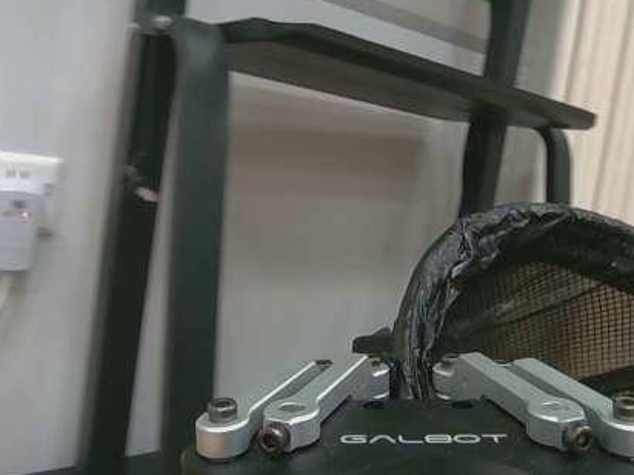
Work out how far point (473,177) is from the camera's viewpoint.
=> Approximately 0.894 meters.
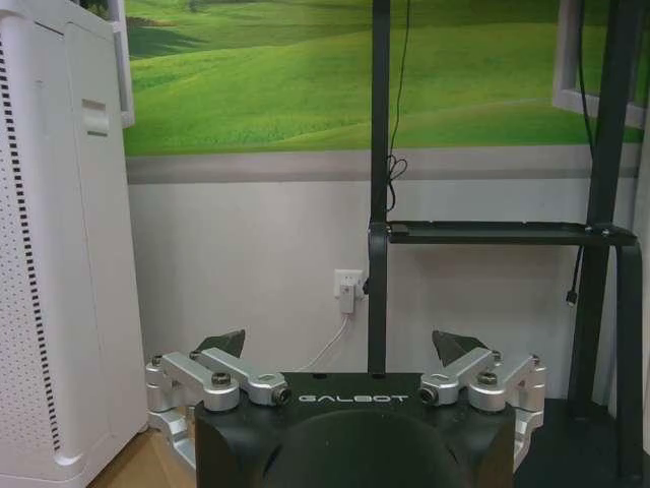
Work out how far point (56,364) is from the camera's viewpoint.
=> Approximately 0.775 meters.
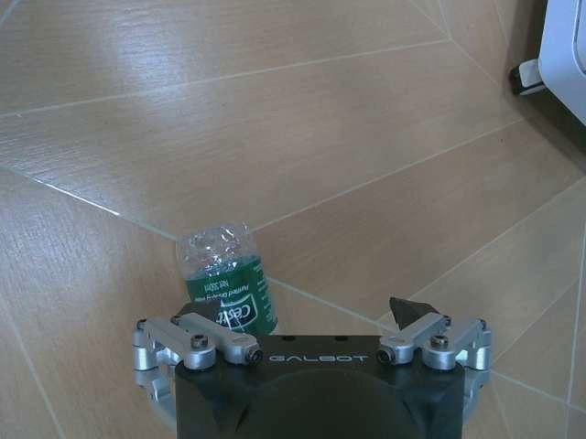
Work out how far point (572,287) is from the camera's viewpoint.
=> Approximately 0.572 meters.
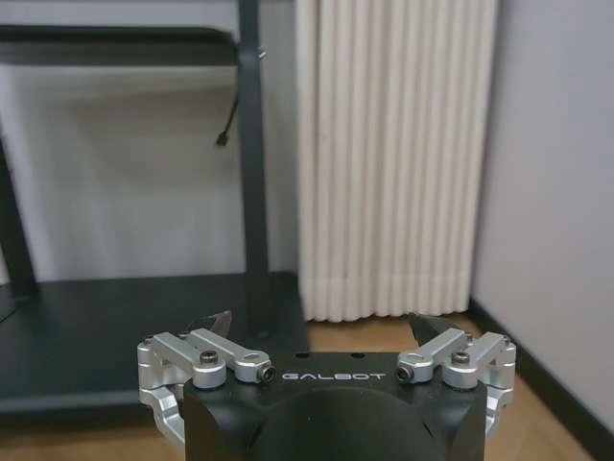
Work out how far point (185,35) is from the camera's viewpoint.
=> Approximately 0.543 meters.
